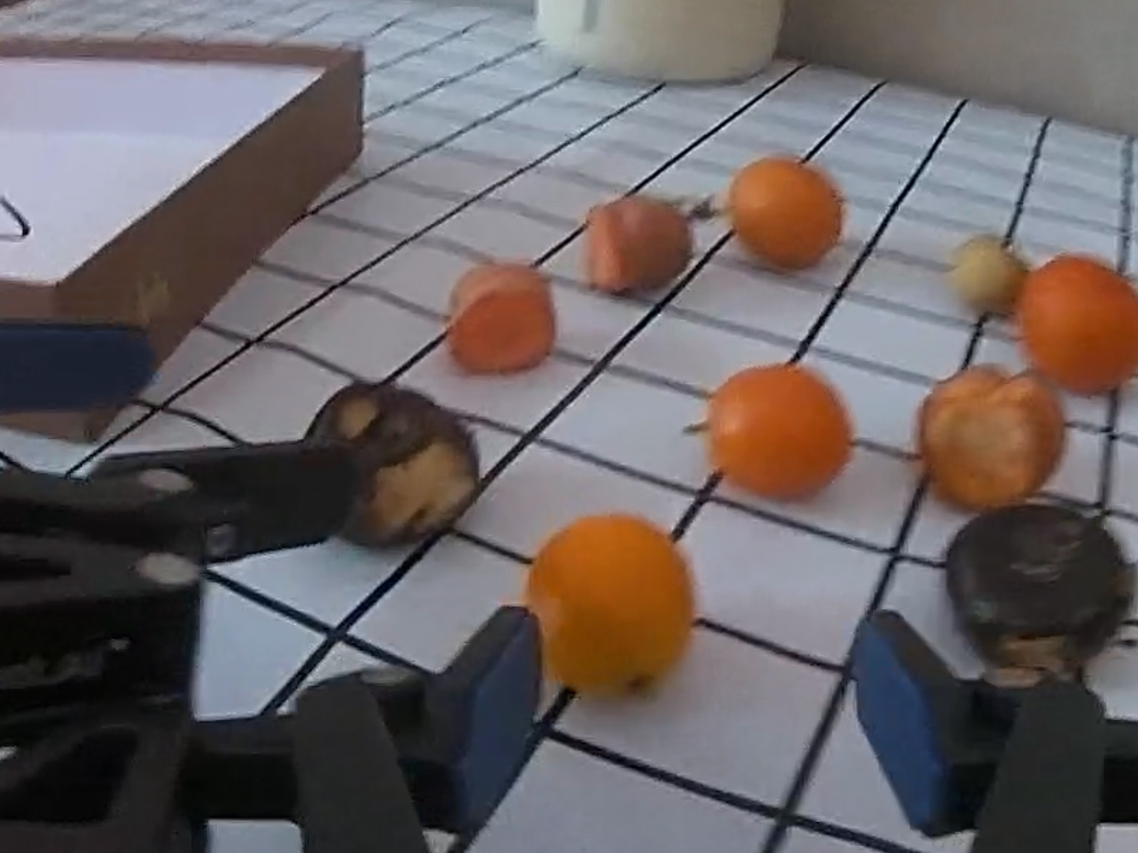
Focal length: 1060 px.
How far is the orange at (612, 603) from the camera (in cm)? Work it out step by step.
Physical size ≈ 3.5 cm
Endpoints: (581, 517), (644, 692)
Apparent size = √((644 − 581)² + (692 − 517)²) = 186 px
Distance = focal length × physical size / apparent size = 1060 × 3.5 / 186 = 19.9 cm
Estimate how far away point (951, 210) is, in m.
0.42
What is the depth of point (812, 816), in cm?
17.6
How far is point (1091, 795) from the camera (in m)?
0.07
